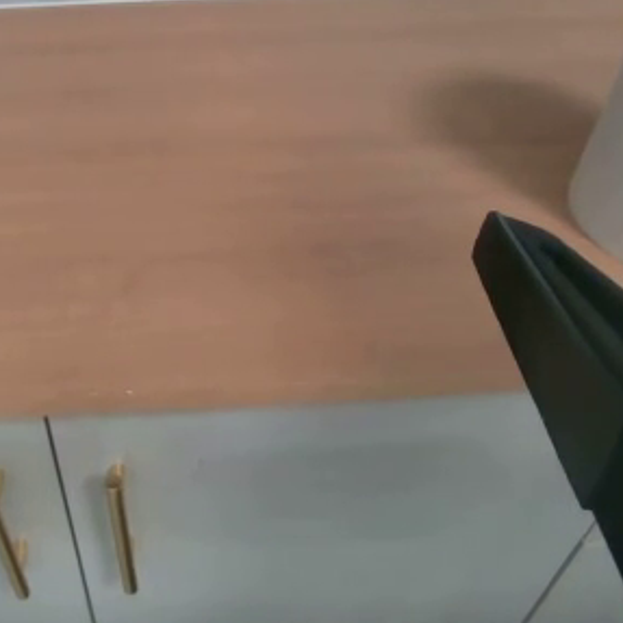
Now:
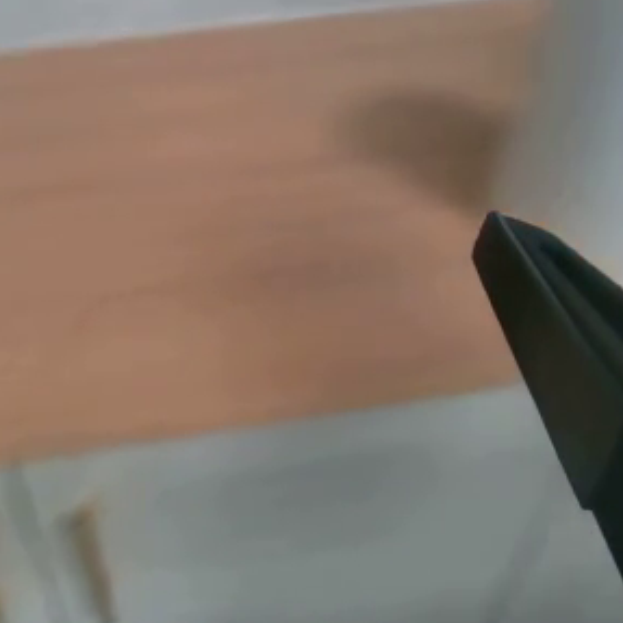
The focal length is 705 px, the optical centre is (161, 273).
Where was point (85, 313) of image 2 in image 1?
[132, 275]
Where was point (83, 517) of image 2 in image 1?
[113, 481]
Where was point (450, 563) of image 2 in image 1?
[485, 569]
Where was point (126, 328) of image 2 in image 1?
[172, 294]
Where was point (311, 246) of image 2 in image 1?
[371, 227]
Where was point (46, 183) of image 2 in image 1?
[103, 141]
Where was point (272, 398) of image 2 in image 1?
[318, 379]
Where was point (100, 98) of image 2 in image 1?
[165, 61]
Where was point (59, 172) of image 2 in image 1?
[117, 132]
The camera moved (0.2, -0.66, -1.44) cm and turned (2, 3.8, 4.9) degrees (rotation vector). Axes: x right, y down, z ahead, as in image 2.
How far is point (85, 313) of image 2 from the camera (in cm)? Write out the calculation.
Match in image 1: (132, 275)
Lens distortion: small
Without the rotation = (132, 275) rotated by (-2, -3.8, -4.9) degrees = (86, 304)
Disparity in y = 304 - 313 = -9 px, too small to triangulate
Depth by eye: about 46.1 cm
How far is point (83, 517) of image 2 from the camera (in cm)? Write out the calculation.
Match in image 1: (113, 481)
Lens distortion: small
Without the rotation = (113, 481) rotated by (-2, -3.8, -4.9) degrees = (84, 515)
Disparity in y = 515 - 517 = -2 px, too small to triangulate
Depth by eye: about 43.3 cm
